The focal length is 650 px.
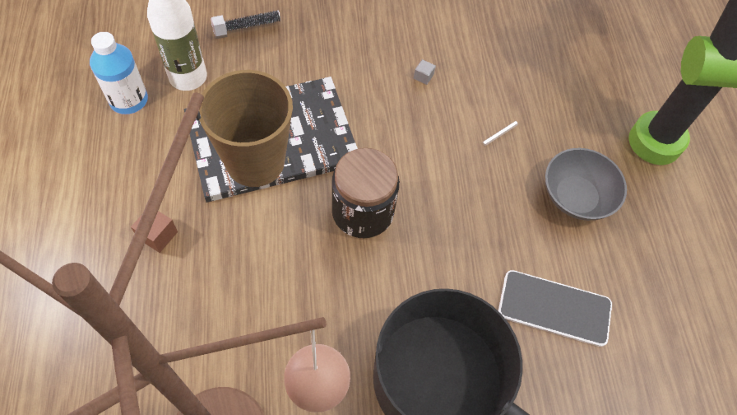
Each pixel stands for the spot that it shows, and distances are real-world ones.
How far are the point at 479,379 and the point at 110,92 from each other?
0.656 m

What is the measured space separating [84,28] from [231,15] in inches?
9.42

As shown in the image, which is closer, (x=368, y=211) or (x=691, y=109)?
(x=368, y=211)

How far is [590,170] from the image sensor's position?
3.213 ft

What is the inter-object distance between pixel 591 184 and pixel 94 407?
2.488 feet

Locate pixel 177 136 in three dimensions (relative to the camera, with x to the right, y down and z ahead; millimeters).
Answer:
(-128, -48, 438)

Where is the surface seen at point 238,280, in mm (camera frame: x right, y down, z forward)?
(-175, 98, 883)

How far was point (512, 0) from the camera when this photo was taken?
45.43 inches

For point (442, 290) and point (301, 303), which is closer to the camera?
point (442, 290)

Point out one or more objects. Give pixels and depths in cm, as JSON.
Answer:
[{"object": "ball", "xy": [318, 381], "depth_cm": 53.4}, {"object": "bowl", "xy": [585, 184], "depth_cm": 97.9}, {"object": "jar", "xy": [364, 193], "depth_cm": 83.4}, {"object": "cube", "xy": [159, 231], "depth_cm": 86.8}]

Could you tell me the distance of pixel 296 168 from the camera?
0.951m

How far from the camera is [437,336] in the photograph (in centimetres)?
85.7

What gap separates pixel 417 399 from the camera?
0.817 meters

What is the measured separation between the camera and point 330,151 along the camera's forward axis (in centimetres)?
96.7

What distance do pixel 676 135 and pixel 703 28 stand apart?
12.13 inches

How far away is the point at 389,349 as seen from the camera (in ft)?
2.774

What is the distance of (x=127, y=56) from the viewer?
0.929m

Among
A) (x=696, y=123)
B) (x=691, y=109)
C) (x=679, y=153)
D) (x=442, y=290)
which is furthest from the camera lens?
(x=696, y=123)
